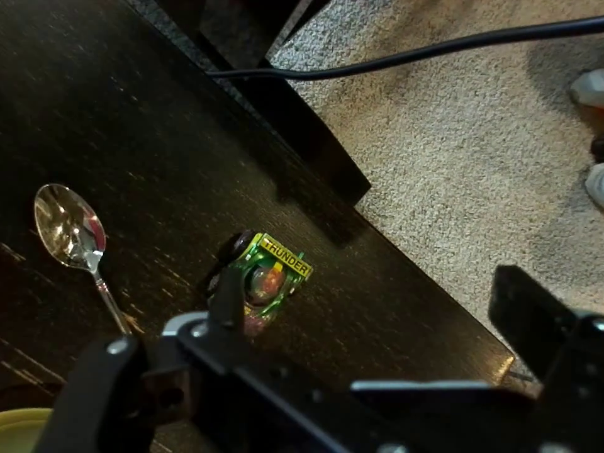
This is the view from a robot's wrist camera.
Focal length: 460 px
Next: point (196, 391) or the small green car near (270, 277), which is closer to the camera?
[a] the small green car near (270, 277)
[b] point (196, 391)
[b]
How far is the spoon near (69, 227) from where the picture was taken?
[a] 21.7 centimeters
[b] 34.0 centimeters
[b]
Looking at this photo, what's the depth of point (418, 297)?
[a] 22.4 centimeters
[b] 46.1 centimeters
[b]
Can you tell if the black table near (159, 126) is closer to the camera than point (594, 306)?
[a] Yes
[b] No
[a]
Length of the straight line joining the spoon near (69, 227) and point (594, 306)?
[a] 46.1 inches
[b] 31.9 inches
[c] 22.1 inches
[a]
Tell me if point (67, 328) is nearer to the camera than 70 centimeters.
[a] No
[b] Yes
[b]
